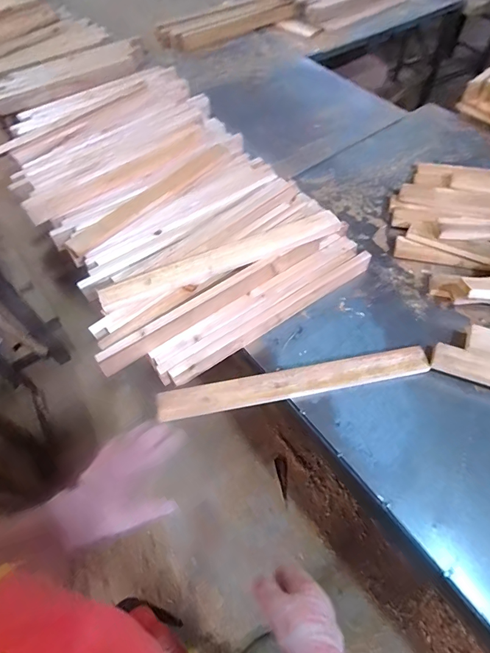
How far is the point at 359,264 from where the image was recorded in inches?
33.64

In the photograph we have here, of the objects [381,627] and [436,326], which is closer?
[436,326]

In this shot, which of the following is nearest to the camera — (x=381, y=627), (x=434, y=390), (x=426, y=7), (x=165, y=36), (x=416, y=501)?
(x=416, y=501)

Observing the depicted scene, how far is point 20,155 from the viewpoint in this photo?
3.675ft

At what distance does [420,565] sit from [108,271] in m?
1.246

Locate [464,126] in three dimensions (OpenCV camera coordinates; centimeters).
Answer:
(64.1, -58.6, 116.1)

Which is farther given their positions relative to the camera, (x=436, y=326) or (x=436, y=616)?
(x=436, y=616)

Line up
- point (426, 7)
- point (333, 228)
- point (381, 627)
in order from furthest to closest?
point (426, 7) → point (381, 627) → point (333, 228)

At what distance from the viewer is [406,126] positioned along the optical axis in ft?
3.923

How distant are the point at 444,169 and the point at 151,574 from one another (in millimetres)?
1407

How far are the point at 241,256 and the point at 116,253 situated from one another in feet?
1.018

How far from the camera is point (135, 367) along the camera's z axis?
1.629 m

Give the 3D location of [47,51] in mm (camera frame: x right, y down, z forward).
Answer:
(-764, -1063, 1533)

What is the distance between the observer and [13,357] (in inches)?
59.59

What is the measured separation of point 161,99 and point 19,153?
1.479ft

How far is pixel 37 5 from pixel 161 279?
5.563ft

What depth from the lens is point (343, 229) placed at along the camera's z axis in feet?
2.986

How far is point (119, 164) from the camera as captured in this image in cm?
101.2

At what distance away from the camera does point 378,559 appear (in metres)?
1.250

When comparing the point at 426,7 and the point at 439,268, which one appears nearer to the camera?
the point at 439,268

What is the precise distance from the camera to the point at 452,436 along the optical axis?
27.41 inches

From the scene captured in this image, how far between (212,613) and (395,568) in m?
0.579

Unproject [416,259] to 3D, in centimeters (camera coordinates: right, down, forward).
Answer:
(39.2, -15.3, 90.7)
